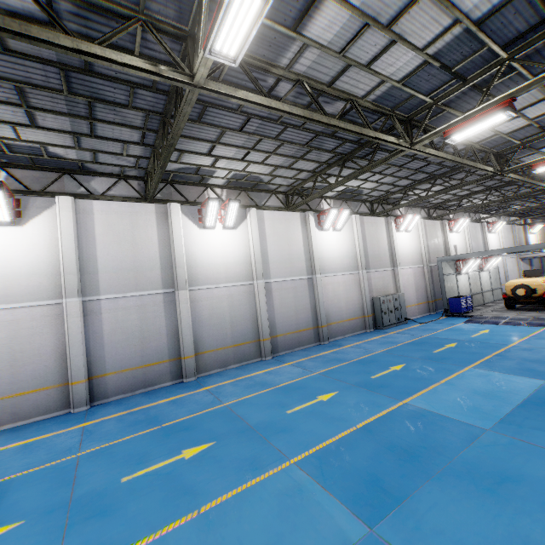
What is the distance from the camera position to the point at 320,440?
21.2 ft

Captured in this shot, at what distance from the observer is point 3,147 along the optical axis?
8852 millimetres

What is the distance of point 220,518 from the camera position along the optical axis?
4.57 meters

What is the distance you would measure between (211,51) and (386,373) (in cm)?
1087

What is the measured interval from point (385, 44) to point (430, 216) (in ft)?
68.3

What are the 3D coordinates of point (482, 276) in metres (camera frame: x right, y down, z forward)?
(18.38, 0.34, 23.86)

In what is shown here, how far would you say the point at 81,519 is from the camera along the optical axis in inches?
192

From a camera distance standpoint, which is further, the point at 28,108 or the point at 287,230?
the point at 287,230

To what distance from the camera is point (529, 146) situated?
43.6 feet

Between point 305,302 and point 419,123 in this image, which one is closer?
point 419,123

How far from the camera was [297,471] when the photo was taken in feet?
18.0

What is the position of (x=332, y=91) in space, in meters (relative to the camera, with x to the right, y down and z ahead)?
(1.69, -5.09, 7.66)

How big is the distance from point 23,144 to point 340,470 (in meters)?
12.8

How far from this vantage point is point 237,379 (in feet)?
37.9

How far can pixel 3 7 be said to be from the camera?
4.82 meters

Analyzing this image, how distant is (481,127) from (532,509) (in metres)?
8.97

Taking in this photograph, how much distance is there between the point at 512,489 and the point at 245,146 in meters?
11.5

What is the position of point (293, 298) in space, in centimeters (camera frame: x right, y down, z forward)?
(119, 149, 1559)

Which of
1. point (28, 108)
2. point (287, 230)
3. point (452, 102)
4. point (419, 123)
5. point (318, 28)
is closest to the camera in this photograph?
point (318, 28)

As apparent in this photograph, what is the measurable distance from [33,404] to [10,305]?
3.52 meters

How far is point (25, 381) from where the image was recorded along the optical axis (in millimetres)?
9422

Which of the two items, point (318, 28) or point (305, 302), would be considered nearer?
point (318, 28)

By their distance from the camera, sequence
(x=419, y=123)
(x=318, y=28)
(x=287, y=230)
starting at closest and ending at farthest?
(x=318, y=28) < (x=419, y=123) < (x=287, y=230)
